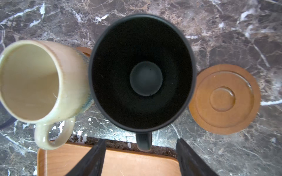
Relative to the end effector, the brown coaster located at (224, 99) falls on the right.
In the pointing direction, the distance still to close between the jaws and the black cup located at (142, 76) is 11 cm.
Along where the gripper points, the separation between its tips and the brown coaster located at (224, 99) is 8 cm.
